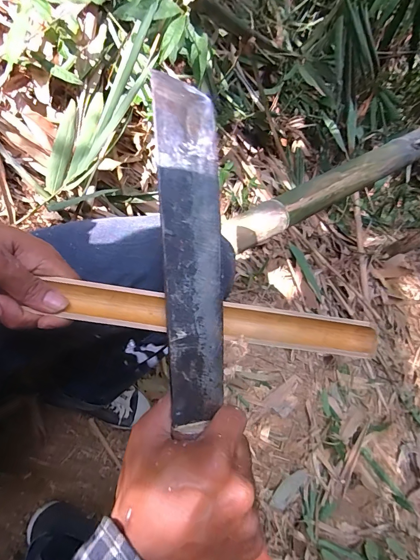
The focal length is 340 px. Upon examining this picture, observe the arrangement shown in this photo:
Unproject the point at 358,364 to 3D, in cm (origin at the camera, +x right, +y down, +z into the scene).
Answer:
(66.6, 38.0, 164.0)

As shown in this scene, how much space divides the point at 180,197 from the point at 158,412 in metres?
0.15

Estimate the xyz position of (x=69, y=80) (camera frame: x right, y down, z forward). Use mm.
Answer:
(-311, -442, 700)

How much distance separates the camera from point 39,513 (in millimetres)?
550

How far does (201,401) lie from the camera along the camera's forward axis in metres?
0.24

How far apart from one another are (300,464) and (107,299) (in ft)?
3.58

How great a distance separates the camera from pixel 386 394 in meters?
1.65

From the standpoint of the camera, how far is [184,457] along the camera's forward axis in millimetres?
212

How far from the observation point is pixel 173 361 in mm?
235

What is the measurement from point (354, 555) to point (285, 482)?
34.3cm

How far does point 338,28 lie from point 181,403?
3.658ft

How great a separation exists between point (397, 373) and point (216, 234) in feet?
6.17

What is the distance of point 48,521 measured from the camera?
53.8cm

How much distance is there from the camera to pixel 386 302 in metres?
1.97

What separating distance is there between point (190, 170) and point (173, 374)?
0.14 meters

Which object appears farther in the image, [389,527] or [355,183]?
[389,527]

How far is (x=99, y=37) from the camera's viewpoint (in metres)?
0.84

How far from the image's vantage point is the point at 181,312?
0.24 metres

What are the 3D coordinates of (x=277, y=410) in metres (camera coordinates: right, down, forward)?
(0.197, 0.390, 1.057)

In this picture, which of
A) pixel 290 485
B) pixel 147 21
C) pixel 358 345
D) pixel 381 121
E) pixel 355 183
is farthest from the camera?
pixel 381 121

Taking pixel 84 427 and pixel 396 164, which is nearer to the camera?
pixel 84 427

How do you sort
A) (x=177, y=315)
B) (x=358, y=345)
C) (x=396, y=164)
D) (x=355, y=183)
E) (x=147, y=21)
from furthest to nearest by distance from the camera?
1. (x=396, y=164)
2. (x=355, y=183)
3. (x=147, y=21)
4. (x=358, y=345)
5. (x=177, y=315)
